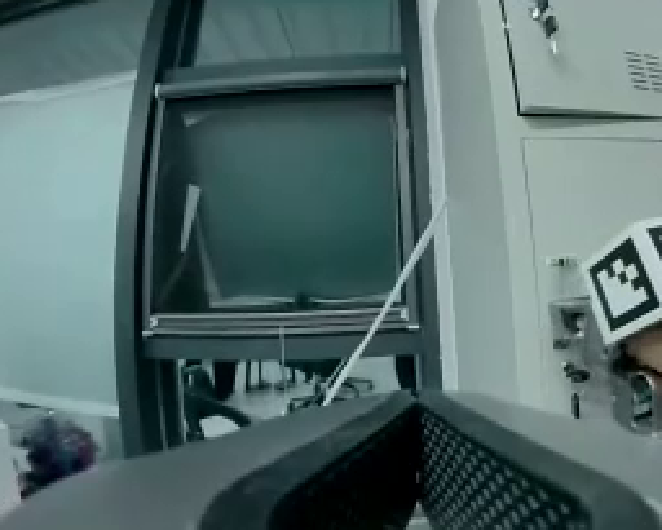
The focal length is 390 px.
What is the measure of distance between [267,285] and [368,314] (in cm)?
34.9

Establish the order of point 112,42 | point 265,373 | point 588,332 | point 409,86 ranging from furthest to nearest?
point 112,42, point 265,373, point 409,86, point 588,332

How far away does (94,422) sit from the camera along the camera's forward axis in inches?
52.40

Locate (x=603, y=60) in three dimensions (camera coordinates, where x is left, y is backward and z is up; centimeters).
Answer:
(-35.4, -38.9, 27.1)

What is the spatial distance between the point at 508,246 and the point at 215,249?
3.504 ft

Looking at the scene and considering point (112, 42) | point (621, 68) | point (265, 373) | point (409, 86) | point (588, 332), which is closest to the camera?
point (588, 332)

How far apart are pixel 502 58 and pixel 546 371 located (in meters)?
0.393

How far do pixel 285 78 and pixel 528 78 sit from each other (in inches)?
37.34

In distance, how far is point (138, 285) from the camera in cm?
120.4

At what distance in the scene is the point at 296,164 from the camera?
4.141 ft

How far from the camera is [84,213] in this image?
1.357 metres

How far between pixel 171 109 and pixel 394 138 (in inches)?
30.32

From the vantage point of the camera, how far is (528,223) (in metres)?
0.405

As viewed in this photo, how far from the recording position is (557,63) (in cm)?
39.4

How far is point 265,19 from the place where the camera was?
1.392 m

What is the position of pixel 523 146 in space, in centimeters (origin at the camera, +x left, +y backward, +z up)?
(-22.7, -41.1, 14.1)

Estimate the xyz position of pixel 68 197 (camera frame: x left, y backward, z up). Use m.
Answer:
(0.985, -1.372, 0.221)

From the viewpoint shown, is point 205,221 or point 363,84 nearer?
point 363,84

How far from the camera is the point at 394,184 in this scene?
120.2 centimetres

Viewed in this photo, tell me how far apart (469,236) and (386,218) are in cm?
60.5

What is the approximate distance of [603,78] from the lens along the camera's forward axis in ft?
1.275

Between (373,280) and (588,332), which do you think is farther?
(373,280)
